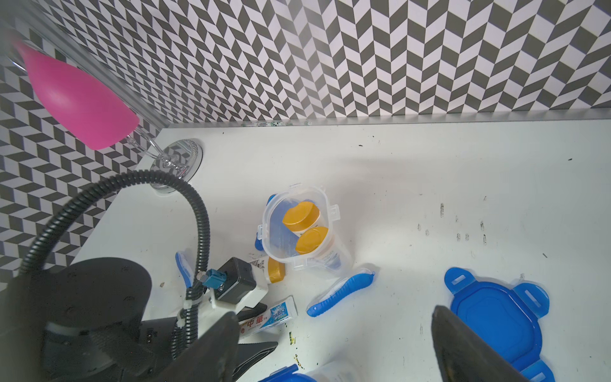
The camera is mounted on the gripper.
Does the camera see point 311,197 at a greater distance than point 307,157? No
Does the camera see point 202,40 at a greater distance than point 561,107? Yes
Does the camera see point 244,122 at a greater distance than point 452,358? Yes
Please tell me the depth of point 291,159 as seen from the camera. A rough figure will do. About 455 millimeters
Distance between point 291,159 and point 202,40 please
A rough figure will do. About 271 millimeters
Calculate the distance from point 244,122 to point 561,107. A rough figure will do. About 623 millimeters
